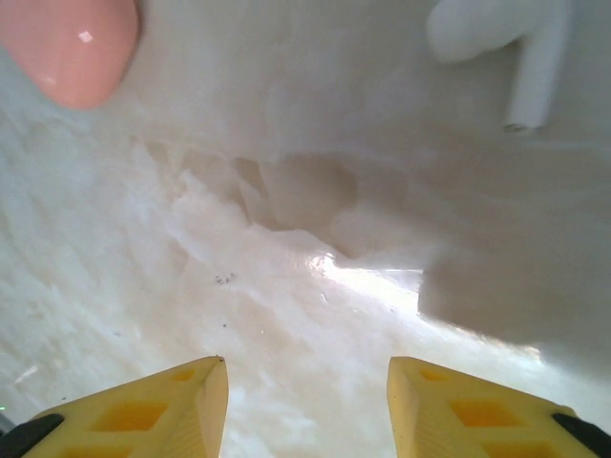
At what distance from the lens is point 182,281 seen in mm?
144

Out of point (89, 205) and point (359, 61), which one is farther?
point (89, 205)

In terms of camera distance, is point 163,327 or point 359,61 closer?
point 359,61

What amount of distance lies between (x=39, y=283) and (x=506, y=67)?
227 millimetres

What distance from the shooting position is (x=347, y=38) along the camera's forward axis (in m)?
0.087

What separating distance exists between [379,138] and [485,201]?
0.095 ft

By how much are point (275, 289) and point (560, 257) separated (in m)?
0.080

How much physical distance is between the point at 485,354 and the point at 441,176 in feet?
0.164

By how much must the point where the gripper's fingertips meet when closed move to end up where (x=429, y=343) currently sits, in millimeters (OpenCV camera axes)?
(35, -4, 13)

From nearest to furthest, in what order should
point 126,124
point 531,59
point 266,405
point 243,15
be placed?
point 531,59 < point 243,15 < point 126,124 < point 266,405

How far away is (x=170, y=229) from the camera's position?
5.38 inches

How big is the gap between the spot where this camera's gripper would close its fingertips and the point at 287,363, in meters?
0.044

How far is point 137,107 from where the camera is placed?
4.84 inches

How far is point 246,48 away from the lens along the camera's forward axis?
99 millimetres

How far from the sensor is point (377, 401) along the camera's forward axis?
0.123m

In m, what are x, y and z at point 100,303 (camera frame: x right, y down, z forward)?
(-0.097, 0.034, 0.177)

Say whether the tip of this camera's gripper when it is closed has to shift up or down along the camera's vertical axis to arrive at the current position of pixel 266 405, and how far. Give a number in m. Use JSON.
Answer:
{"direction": "down", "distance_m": 0.034}

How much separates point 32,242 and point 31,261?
14 millimetres

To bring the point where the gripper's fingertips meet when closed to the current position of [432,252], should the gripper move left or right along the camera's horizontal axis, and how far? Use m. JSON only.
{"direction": "right", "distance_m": 0.032}

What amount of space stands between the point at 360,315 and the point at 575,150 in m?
0.068

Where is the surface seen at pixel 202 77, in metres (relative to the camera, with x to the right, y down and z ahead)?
(-0.030, -0.045, 0.108)

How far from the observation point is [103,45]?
0.100 metres

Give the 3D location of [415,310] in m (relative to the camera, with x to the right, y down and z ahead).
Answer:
(0.031, 0.022, 0.105)

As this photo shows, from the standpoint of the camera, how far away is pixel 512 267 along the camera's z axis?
8.9cm

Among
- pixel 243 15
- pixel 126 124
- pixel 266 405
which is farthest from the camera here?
pixel 266 405

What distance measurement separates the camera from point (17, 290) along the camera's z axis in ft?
0.694

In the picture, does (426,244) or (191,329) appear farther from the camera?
(191,329)
